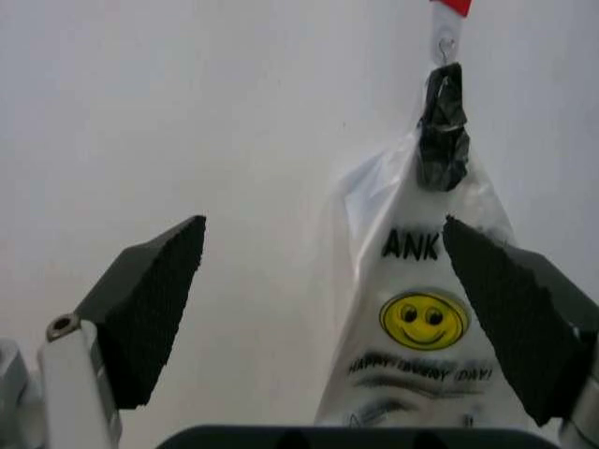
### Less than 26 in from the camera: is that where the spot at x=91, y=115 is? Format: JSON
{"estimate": true}

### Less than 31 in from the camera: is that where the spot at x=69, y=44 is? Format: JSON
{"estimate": true}

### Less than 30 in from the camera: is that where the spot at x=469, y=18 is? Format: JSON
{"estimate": true}

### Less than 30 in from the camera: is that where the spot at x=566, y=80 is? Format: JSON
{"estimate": true}

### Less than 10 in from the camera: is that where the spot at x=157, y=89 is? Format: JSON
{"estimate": false}

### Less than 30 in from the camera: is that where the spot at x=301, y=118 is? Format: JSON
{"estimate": true}

